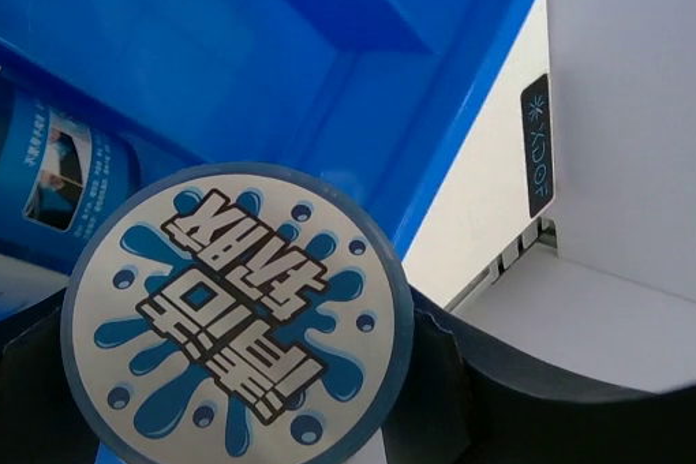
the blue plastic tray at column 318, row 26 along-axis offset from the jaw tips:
5.3 inches
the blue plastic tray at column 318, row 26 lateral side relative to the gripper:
right
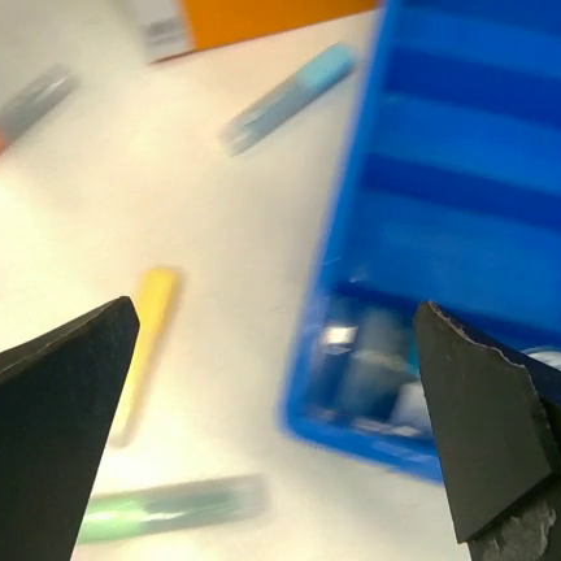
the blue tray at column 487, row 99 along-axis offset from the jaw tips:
9.5 inches
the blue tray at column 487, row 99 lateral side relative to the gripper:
right
